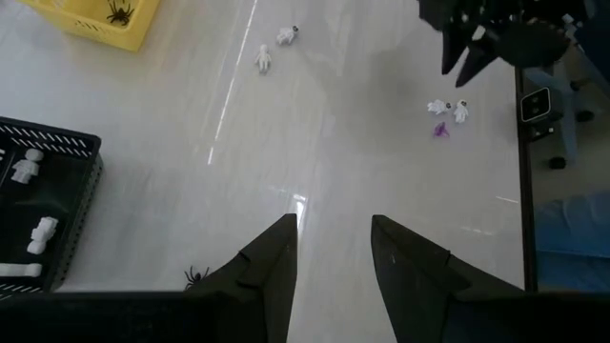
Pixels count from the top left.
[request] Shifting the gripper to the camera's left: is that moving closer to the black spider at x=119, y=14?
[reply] yes
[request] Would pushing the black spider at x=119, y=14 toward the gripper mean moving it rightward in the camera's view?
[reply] yes
